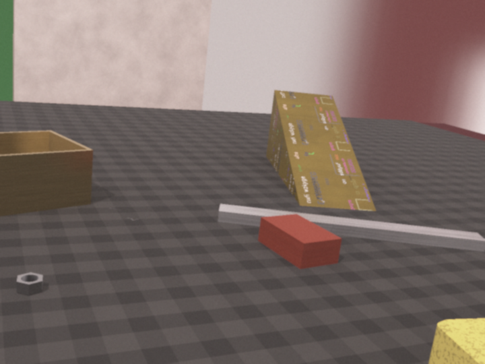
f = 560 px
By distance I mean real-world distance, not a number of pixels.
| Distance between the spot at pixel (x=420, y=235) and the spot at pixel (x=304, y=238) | 4 in |
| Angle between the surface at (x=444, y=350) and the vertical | 0 deg |
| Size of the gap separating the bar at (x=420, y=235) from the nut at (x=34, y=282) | 5 in |
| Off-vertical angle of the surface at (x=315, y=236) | 90 deg |
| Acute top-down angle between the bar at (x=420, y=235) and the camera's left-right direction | 1 deg |
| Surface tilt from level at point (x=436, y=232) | 2 deg |
